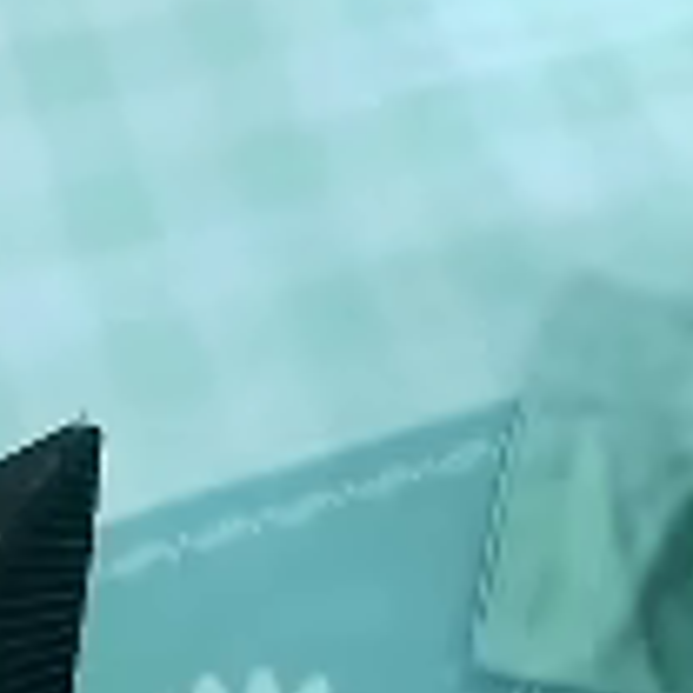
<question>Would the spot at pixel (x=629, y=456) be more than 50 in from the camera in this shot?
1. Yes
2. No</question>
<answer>2</answer>
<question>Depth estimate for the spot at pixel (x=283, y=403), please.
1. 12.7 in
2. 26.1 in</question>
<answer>2</answer>
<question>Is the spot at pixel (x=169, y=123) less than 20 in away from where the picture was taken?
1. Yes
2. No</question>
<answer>2</answer>
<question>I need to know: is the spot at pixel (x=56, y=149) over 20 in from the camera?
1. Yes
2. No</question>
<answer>1</answer>
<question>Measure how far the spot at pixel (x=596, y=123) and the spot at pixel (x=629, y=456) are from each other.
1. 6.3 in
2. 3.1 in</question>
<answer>1</answer>
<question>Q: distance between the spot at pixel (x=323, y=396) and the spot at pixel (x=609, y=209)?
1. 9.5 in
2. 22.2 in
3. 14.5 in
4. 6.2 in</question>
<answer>4</answer>
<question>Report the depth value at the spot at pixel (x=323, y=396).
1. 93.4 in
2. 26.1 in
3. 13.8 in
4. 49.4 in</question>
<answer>2</answer>
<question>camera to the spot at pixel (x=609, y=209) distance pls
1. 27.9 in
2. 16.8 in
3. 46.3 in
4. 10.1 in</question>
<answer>1</answer>
